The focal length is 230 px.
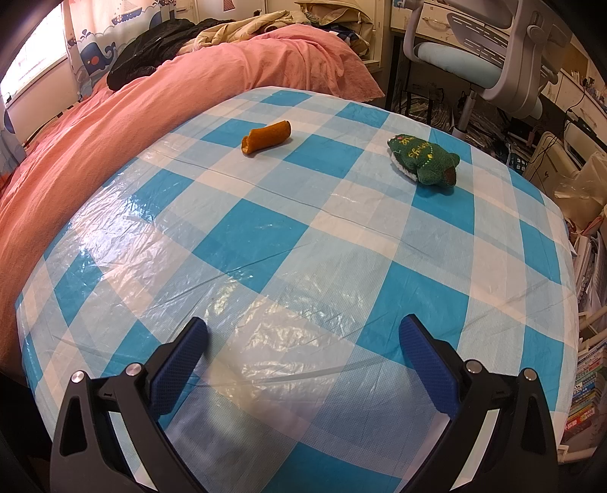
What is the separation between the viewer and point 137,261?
0.444 ft

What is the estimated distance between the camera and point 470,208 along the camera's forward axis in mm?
157

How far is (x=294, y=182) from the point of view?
0.570 ft

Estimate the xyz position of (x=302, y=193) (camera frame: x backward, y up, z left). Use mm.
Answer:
(-167, 45, 0)

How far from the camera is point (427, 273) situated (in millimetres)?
127

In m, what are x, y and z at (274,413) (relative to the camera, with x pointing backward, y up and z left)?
(-0.089, -0.073, 0.013)

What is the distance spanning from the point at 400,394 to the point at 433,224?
116 mm

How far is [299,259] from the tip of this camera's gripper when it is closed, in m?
0.034

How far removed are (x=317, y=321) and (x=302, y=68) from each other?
505 mm

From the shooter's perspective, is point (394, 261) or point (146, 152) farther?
point (146, 152)

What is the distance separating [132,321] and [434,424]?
0.585 ft

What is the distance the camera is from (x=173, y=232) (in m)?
0.149

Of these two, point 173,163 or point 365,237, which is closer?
point 365,237

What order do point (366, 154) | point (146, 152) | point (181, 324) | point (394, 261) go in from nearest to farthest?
point (181, 324) < point (394, 261) < point (366, 154) < point (146, 152)

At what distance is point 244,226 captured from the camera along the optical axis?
5.90 inches

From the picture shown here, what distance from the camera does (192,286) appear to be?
0.412 feet

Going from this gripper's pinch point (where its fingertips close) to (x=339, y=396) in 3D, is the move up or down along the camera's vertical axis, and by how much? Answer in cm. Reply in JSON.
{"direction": "down", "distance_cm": 2.9}

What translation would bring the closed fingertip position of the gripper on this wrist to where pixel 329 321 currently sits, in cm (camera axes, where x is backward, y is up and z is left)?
(1.5, 0.3, -1.2)

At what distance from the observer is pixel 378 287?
4.87 inches

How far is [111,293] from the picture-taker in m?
0.121

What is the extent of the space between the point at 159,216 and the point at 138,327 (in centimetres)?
9.0

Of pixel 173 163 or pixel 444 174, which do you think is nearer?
pixel 444 174

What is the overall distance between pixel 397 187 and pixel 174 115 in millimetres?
294

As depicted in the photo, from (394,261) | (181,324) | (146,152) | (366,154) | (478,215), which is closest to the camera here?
(181,324)

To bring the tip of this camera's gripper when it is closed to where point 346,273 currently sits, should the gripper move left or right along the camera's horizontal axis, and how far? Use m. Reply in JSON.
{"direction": "right", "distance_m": 0.024}

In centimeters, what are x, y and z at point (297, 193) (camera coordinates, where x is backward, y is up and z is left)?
(-16.6, 4.5, 0.3)

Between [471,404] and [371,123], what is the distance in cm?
27.4
